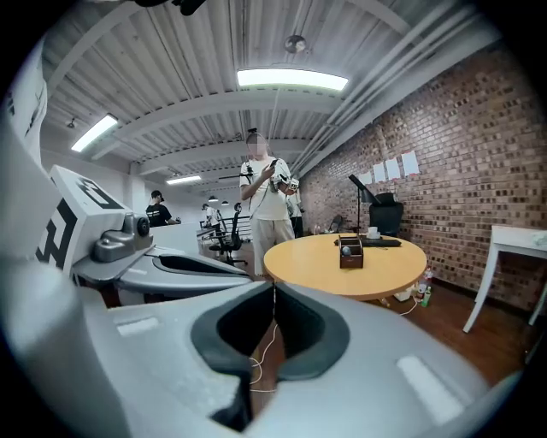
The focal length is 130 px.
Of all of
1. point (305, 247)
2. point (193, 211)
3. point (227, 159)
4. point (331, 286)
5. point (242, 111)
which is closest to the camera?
point (331, 286)

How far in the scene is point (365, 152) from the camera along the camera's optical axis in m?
1.892

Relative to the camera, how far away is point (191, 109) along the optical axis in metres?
1.442

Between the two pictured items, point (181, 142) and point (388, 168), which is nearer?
point (388, 168)

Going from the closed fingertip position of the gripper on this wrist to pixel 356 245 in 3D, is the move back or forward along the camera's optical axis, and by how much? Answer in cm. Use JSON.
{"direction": "forward", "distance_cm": 41.6}

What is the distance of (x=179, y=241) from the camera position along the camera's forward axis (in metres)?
0.859

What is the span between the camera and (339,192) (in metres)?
2.855

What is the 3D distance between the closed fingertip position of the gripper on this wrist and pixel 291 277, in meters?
0.450

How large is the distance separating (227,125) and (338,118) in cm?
226.4

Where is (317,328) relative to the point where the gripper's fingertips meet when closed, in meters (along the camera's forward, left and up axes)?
(-0.052, -0.030, -0.006)

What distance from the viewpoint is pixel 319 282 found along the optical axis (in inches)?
17.18

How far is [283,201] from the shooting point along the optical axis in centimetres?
127.0

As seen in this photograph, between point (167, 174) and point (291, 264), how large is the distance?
212.22 inches

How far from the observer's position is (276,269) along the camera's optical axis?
591 mm

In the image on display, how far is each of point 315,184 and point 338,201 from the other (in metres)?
1.286

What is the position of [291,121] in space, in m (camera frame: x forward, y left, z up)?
(2.484, -0.363, 2.140)

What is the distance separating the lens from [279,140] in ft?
10.395

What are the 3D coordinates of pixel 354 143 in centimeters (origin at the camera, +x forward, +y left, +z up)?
(209.5, -156.3, 146.4)

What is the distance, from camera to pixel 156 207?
5.554 feet

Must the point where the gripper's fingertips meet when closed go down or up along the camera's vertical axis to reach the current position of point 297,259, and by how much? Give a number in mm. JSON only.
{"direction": "down", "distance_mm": 182}

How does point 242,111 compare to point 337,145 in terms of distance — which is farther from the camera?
point 337,145

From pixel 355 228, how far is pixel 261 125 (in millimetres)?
2809

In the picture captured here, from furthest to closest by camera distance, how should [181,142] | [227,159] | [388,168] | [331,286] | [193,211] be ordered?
[193,211] > [227,159] > [181,142] > [388,168] > [331,286]

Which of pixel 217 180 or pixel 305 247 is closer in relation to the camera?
pixel 305 247

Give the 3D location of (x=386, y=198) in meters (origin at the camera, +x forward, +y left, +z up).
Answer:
(1.336, -1.431, 0.240)

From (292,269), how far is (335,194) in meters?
2.977

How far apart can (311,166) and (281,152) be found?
1.245 m
